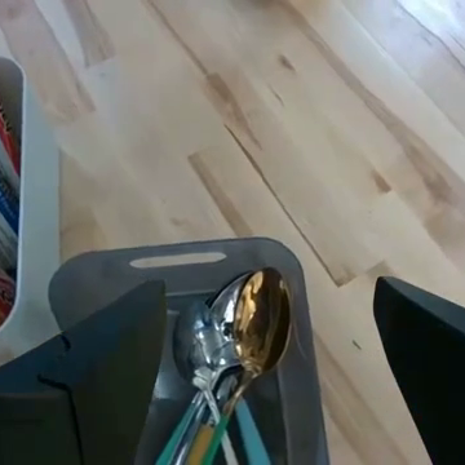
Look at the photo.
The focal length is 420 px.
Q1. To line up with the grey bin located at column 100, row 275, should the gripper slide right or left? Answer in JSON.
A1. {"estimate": "left"}

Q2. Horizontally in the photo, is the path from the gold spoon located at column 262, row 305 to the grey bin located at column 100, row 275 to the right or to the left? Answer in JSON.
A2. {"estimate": "left"}

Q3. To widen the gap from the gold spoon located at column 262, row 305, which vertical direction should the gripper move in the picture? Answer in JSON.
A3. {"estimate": "up"}

